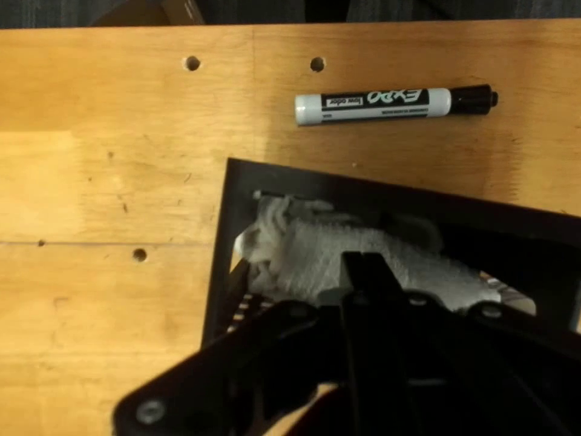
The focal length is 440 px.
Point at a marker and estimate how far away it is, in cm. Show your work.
Pixel: (435, 102)
Edges: (295, 110), (497, 99)
Apparent size = √((497 − 295)² + (110 − 99)²) = 202 px
Physical size ≈ 11.9 cm
Depth = focal length × physical size ÷ apparent size = 440 × 11.9 ÷ 202 = 25.9 cm
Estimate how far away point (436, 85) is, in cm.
27.4
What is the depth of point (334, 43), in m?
0.276
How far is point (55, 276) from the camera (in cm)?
30.7
